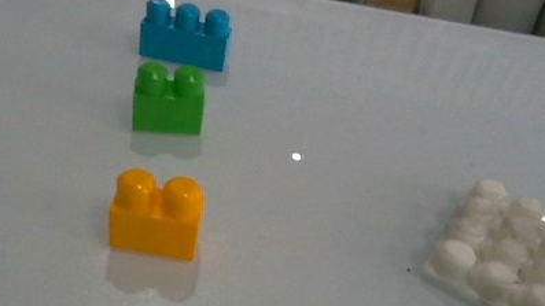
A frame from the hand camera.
For a two-finger grasp, how wide is the block seen at (153, 220) in millimetres?
In reality, the block seen at (153, 220) is 62 millimeters wide.
The block seen at (153, 220) — depth in millimetres?
The block seen at (153, 220) appears at a camera distance of 372 millimeters.
